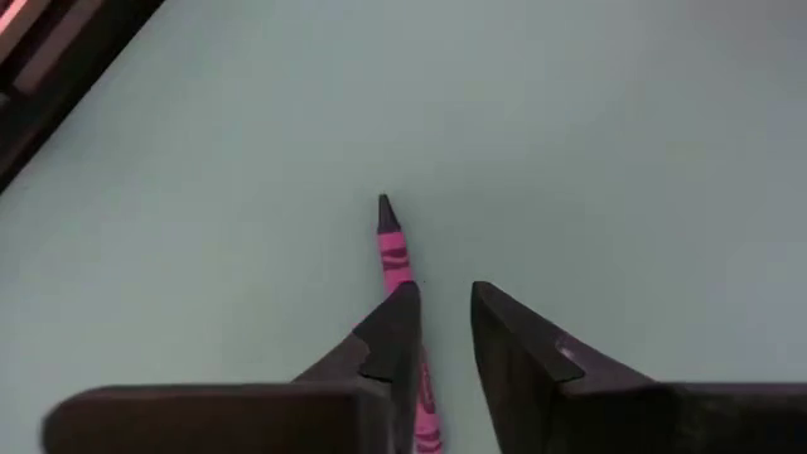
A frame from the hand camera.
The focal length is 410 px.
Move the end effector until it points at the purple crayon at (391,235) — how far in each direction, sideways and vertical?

Left 1.6 cm / up 0.6 cm.

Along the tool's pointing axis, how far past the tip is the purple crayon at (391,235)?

Around 3.4 cm.

